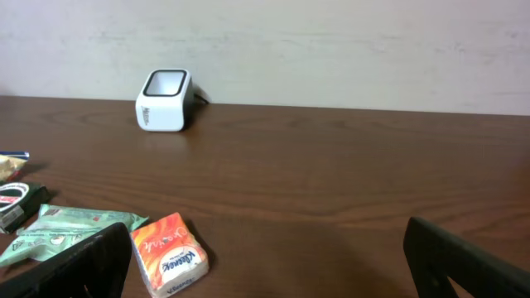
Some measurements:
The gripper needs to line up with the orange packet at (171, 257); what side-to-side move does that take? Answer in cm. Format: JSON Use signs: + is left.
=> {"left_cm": 8.1}
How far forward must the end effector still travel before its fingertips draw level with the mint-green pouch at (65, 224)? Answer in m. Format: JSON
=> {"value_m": 0.144}
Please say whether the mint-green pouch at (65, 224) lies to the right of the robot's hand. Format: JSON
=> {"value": false}
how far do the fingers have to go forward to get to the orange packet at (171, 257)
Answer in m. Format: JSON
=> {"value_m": 0.104}
